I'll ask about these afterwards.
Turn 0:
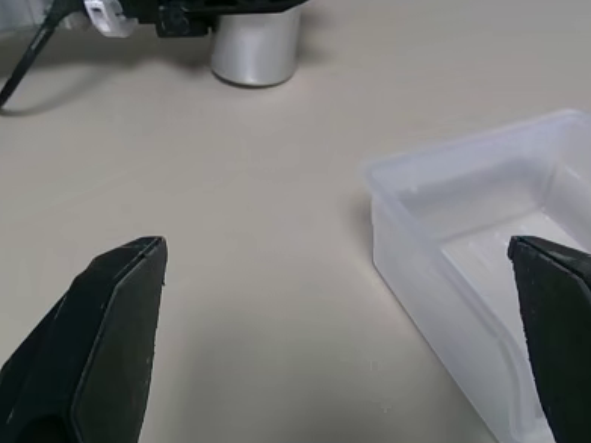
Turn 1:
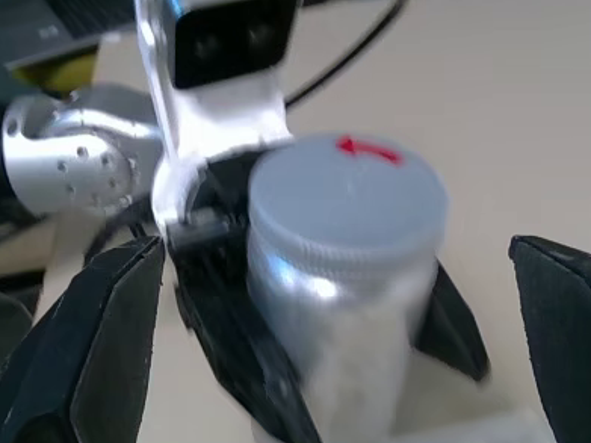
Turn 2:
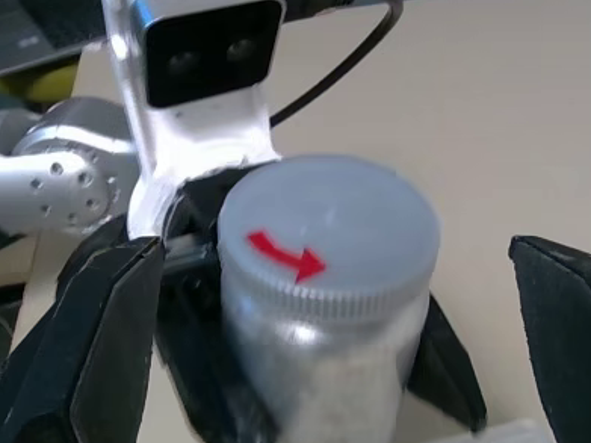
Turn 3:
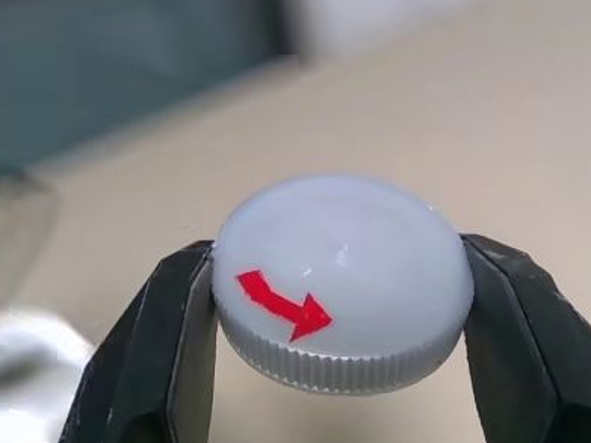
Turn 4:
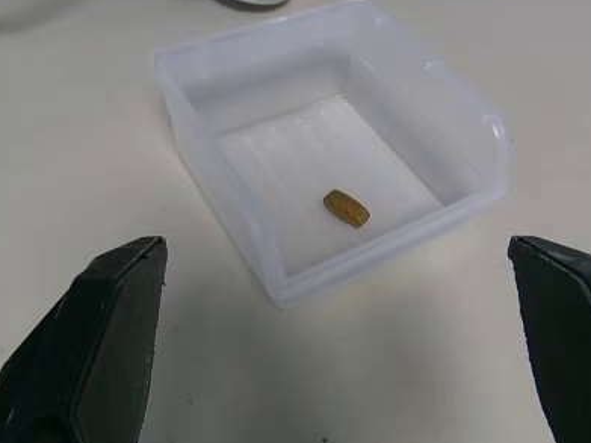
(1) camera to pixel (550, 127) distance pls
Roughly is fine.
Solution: That's 28 centimeters.
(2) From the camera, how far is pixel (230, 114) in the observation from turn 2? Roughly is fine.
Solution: It's about 22 centimeters away.
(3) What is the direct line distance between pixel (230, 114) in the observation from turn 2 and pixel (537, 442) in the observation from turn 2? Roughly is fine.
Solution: About 20 centimeters, straight-line.
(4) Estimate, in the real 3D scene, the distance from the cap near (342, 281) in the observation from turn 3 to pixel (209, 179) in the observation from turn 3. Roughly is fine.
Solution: My estimate is 61 centimeters.
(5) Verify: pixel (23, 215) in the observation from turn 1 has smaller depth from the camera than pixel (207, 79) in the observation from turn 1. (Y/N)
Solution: N
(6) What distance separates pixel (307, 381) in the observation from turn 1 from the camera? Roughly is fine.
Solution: It's roughly 18 centimeters from the lens.
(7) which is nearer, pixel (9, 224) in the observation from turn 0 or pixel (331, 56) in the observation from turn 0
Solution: Pixel (9, 224) in the observation from turn 0 is closest.
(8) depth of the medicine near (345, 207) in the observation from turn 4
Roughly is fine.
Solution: The depth is 22 centimeters.
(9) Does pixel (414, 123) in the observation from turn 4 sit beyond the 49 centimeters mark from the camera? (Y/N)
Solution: N
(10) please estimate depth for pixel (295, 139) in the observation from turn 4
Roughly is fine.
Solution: 25 centimeters, roughly.
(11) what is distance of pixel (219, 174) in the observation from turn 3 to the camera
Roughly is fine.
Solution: Roughly 72 centimeters.
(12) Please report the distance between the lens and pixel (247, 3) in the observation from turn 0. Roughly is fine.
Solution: Depth: 32 centimeters.
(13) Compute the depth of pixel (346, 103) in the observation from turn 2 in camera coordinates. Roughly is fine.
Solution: 57 centimeters from the camera.
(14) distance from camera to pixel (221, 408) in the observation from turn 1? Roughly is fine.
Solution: 31 centimeters.
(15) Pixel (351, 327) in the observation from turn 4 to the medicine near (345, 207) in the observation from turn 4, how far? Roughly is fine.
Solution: I'd say 5 centimeters.
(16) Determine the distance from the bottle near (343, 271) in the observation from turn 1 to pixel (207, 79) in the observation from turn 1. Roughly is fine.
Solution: Roughly 10 centimeters in a straight line.
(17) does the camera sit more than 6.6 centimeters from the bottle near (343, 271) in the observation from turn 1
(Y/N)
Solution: Y
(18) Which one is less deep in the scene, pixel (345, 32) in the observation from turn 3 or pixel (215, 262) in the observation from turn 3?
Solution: Pretty sure it's pixel (215, 262) in the observation from turn 3.
